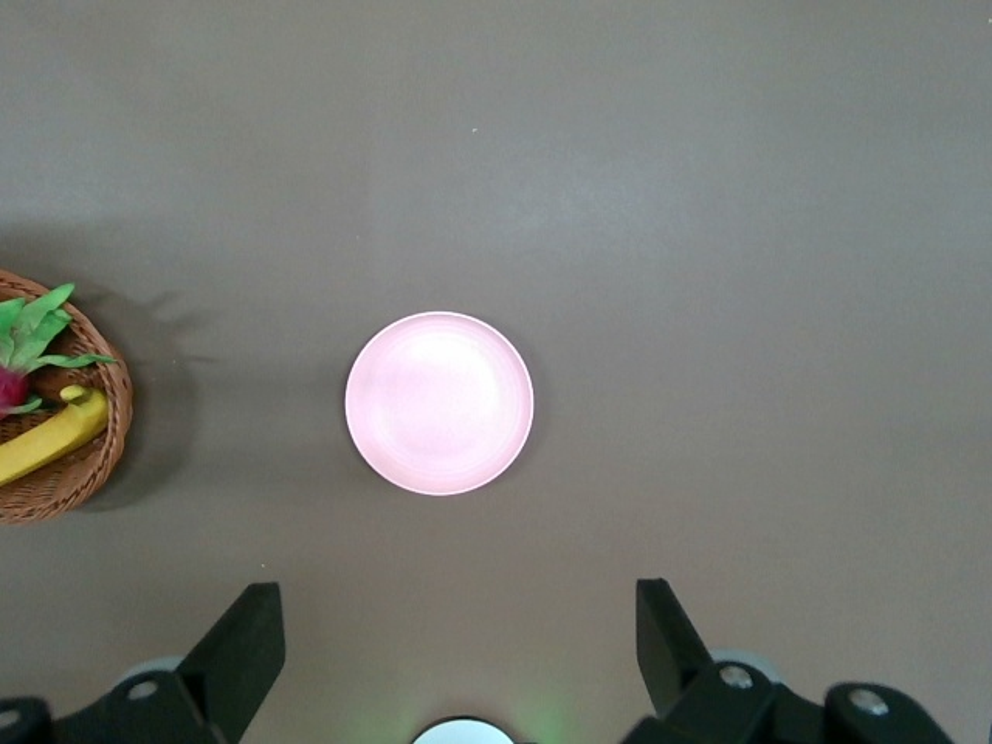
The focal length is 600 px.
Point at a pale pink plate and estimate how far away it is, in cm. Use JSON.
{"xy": [439, 396], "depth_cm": 64.6}
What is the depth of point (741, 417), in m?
0.68
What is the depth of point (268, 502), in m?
0.66
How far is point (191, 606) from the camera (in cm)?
67.4
